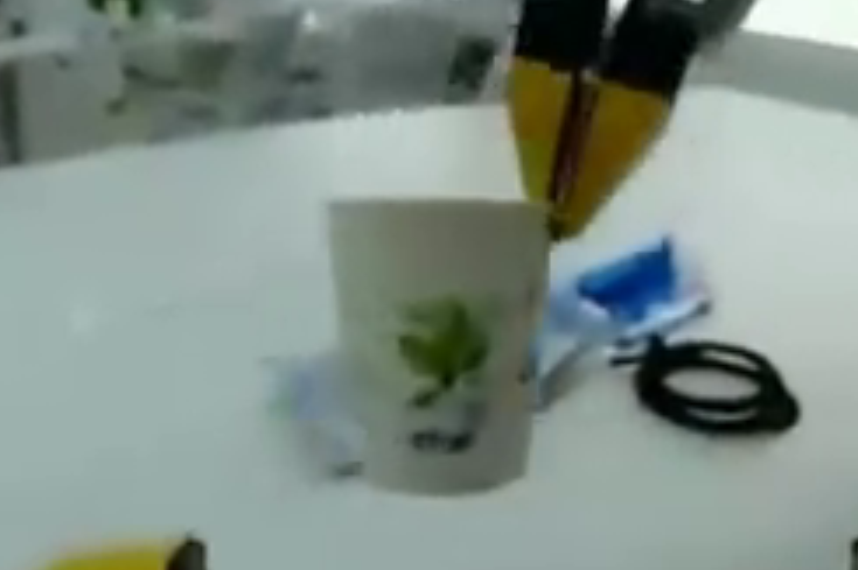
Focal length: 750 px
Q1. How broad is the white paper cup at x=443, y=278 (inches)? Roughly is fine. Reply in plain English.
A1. The real-world width of the white paper cup at x=443, y=278 is close to 2 inches.

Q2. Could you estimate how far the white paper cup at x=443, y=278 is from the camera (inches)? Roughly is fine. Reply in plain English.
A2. The range from the camera to the white paper cup at x=443, y=278 is 7 inches.

